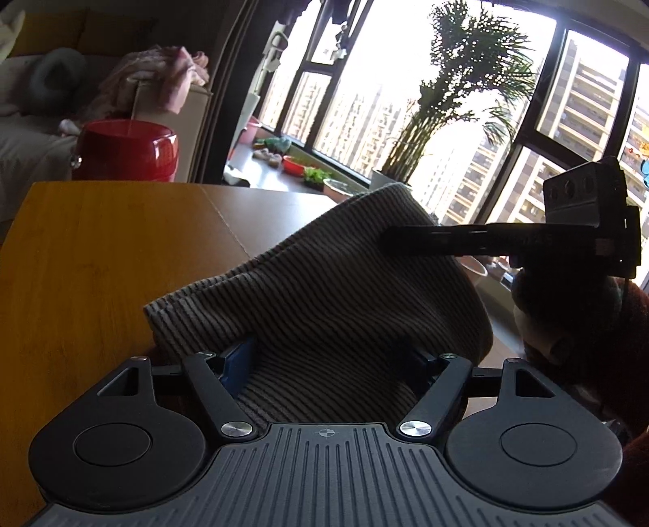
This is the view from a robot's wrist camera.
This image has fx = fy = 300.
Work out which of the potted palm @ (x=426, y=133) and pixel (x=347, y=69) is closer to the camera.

The potted palm @ (x=426, y=133) is nearer the lens.

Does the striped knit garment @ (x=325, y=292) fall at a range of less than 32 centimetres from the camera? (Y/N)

Y

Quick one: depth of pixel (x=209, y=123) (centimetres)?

100.8 centimetres, roughly.

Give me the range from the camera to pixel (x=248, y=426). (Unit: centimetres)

6.2 centimetres from the camera.

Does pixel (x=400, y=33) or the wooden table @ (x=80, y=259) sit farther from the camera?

Looks like pixel (x=400, y=33).

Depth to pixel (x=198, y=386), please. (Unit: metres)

It's about 0.076 metres away.

